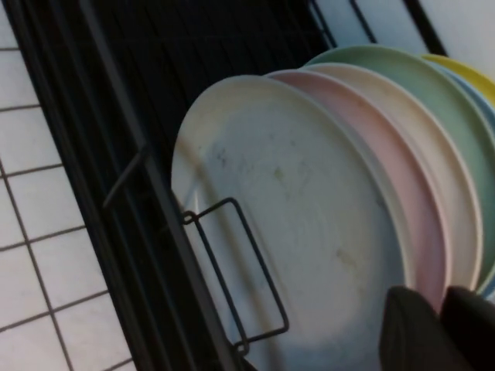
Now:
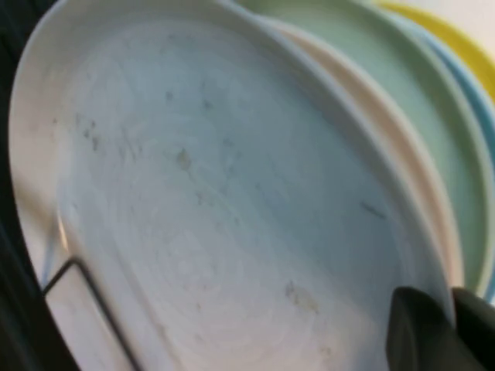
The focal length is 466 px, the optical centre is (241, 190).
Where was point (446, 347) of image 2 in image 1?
on the gripper
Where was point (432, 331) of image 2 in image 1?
on the gripper
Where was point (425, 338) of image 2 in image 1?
on the gripper
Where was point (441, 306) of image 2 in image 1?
on the gripper
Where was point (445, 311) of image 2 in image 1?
on the gripper
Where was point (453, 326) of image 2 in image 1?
on the gripper
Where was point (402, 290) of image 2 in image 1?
on the gripper
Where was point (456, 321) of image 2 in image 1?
on the gripper
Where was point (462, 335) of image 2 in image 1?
on the gripper
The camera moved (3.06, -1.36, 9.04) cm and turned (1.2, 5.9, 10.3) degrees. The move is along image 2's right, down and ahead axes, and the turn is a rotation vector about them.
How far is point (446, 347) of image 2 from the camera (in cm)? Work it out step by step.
In image 1: it moves with the camera, so can't triangulate
Depth ≈ 8.6 cm
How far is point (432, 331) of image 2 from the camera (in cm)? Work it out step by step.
In image 1: it moves with the camera, so can't triangulate
Depth ≈ 9.1 cm
